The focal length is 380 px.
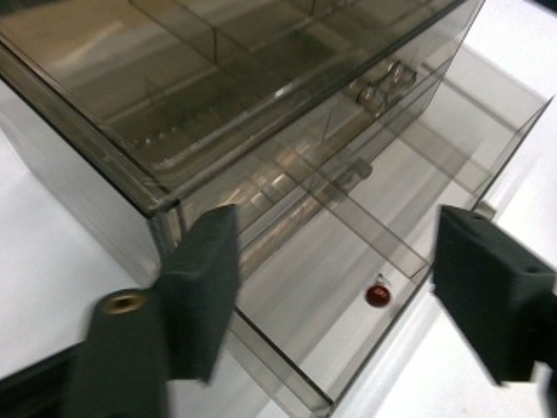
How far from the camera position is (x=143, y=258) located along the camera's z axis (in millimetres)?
131

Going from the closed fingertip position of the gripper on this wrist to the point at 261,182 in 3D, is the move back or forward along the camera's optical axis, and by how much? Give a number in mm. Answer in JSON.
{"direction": "forward", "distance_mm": 22}

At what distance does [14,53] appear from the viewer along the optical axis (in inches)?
4.68

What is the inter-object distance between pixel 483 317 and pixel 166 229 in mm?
80

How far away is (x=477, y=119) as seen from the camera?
245 mm

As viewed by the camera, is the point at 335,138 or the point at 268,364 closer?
the point at 268,364

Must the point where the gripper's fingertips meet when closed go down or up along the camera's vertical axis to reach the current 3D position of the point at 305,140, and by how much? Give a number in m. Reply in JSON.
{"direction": "up", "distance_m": 0.033}

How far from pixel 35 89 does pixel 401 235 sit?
0.620 feet

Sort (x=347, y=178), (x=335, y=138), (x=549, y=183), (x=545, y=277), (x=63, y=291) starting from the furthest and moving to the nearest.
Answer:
(x=549, y=183) > (x=347, y=178) > (x=63, y=291) > (x=335, y=138) > (x=545, y=277)

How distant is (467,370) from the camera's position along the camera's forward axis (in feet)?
0.61

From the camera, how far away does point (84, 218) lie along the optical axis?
0.601 feet

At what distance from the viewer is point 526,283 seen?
0.209 feet

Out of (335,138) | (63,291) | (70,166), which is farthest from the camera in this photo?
(63,291)

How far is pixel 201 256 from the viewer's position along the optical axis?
0.07 meters

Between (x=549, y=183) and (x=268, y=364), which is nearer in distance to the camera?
(x=268, y=364)

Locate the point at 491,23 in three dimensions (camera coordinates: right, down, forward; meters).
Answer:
(0.220, -0.191, 0.372)

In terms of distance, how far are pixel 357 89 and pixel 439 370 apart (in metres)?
0.14

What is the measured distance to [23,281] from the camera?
0.19 m

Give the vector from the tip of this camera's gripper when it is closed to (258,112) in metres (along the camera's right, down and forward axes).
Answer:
(-0.024, -0.037, 0.005)

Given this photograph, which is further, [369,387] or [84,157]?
[369,387]

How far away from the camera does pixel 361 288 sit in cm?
20.4

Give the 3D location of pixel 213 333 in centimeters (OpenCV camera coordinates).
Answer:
(-1.3, 2.4, 7.5)

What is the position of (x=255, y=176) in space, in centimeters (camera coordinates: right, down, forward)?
(-0.8, -1.1, 12.8)

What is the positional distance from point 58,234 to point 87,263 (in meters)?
0.02

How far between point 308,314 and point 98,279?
0.11 meters

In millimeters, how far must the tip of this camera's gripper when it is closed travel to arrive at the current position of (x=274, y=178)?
39

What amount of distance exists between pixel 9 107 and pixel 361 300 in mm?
174
